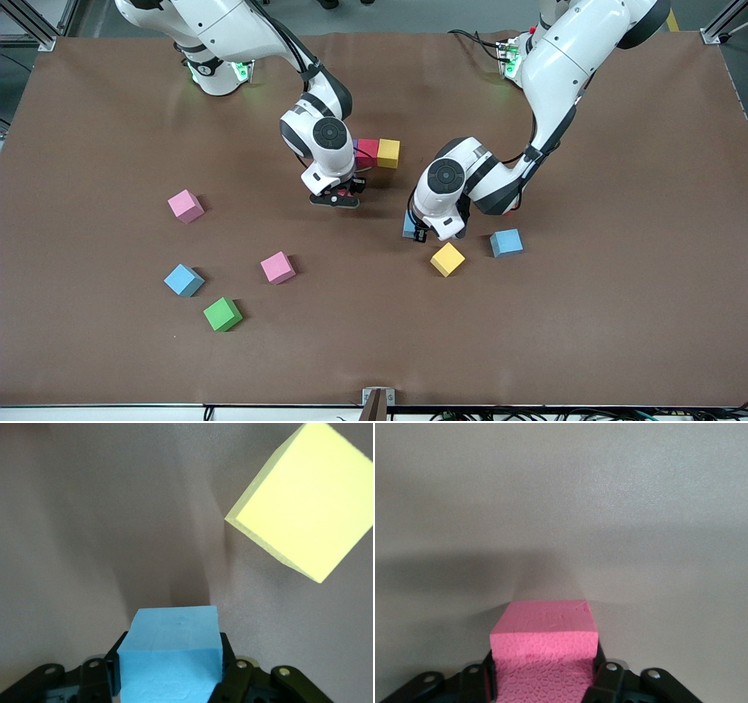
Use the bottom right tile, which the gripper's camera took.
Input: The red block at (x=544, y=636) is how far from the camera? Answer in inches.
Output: It's about 4.7 in away.
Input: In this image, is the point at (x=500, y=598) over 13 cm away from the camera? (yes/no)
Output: Yes
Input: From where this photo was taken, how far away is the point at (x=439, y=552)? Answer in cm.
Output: Somewhere near 16.7 cm.
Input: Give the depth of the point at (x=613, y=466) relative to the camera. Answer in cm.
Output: Depth: 16.3 cm.
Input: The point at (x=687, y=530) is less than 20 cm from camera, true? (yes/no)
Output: Yes
